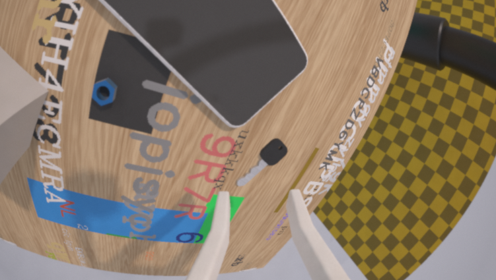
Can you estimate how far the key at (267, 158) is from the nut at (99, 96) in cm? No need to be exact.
12 centimeters
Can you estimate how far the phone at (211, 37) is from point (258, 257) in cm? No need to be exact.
28 centimeters
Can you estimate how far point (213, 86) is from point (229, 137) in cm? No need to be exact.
4 centimeters
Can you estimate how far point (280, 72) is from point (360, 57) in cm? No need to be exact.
9 centimeters
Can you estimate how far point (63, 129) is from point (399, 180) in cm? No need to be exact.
54 centimeters
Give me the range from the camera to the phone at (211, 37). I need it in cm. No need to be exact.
9 centimeters
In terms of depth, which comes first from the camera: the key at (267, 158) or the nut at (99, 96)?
the nut
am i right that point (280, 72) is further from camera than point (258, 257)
nope
